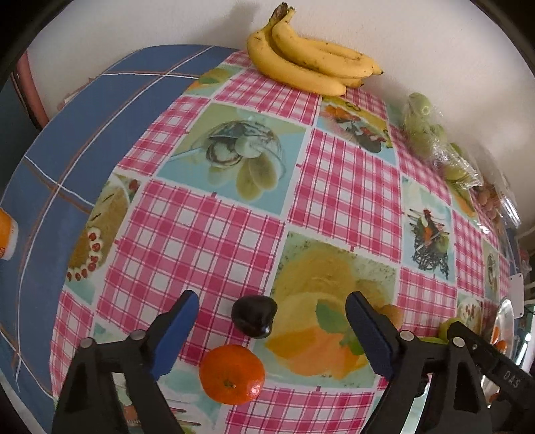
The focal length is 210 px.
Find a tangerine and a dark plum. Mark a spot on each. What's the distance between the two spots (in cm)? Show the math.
Tangerine: at (231, 374), depth ≈ 9.1 cm
Dark plum: at (254, 316), depth ≈ 11.5 cm
Gap in the image plane ≈ 2.9 cm
Depth gap = 11.5 - 9.1 = 2.4 cm
Distance = √(gap in the image plane² + depth gap²) = √(2.9² + 2.4²) = 3.8 cm
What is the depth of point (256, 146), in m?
0.183
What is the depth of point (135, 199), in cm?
14.4
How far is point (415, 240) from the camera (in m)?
0.186
